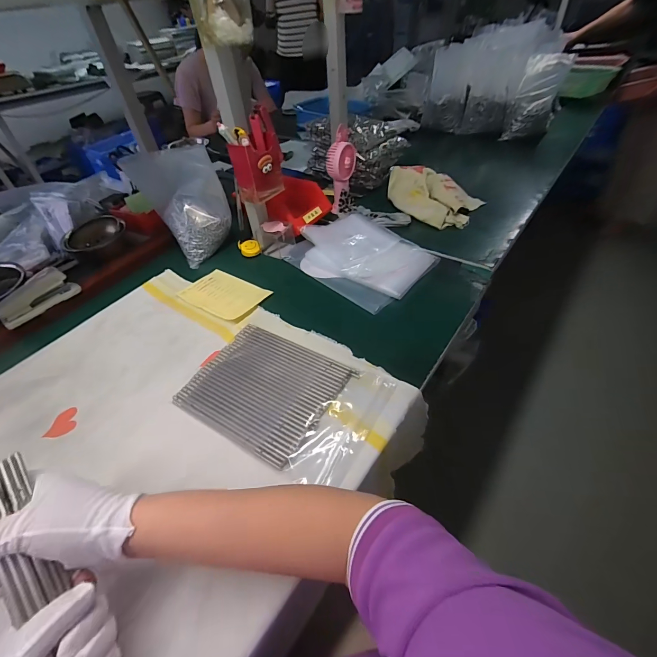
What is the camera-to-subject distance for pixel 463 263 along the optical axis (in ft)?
2.086

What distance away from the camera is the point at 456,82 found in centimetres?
119.8

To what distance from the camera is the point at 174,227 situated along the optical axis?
705 mm

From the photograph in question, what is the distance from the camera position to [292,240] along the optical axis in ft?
2.334

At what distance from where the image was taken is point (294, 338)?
538mm

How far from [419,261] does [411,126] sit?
0.924 m

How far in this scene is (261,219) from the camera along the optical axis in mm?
688

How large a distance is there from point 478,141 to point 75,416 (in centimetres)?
138.0

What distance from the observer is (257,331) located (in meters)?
0.539

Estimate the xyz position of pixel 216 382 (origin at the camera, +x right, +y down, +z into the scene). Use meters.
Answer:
(-0.159, 0.076, 0.478)

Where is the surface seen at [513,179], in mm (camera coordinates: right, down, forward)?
(656, -529, 1191)

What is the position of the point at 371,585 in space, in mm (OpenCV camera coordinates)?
(30, 182, 241)

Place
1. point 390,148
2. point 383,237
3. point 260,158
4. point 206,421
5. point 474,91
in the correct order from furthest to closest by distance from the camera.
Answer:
point 474,91 → point 390,148 → point 383,237 → point 260,158 → point 206,421

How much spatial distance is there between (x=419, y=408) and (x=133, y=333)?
0.481 m

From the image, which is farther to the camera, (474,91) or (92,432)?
(474,91)

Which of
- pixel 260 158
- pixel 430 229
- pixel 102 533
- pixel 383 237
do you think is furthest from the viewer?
pixel 430 229

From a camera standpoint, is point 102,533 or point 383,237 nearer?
point 102,533

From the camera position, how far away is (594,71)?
4.101ft

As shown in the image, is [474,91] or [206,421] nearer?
[206,421]

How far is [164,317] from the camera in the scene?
1.956ft

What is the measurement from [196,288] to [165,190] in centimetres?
21.6

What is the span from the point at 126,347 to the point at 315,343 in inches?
12.25

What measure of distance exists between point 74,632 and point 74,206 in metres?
0.770
